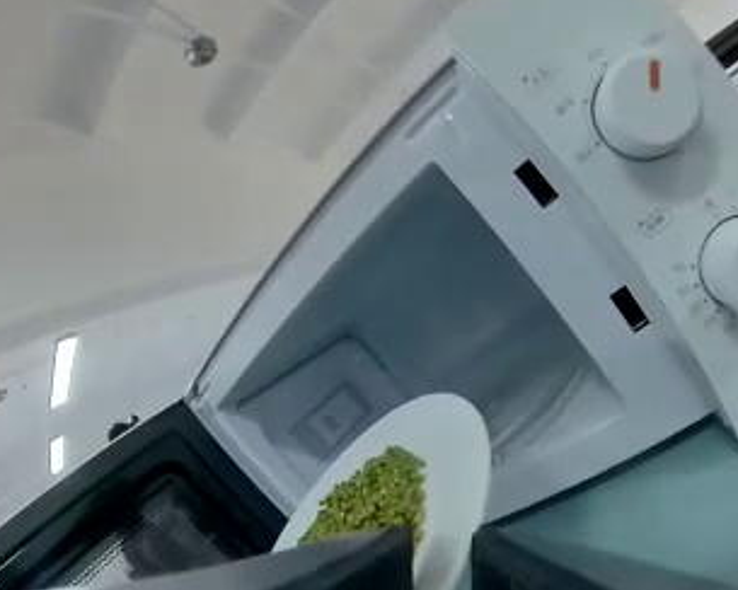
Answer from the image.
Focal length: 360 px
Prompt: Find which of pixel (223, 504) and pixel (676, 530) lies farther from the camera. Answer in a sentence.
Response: Pixel (223, 504) is the more distant one.

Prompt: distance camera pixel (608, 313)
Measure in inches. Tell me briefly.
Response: Looks like 6.3 inches.

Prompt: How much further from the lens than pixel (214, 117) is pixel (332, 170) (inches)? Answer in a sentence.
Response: My estimate is 58.9 inches.

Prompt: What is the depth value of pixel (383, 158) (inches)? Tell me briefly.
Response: 7.7 inches or so.

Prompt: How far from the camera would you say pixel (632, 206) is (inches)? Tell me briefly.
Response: Roughly 4.8 inches from the viewpoint.

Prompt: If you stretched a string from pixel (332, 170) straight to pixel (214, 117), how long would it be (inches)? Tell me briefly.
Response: About 69.7 inches, straight-line.

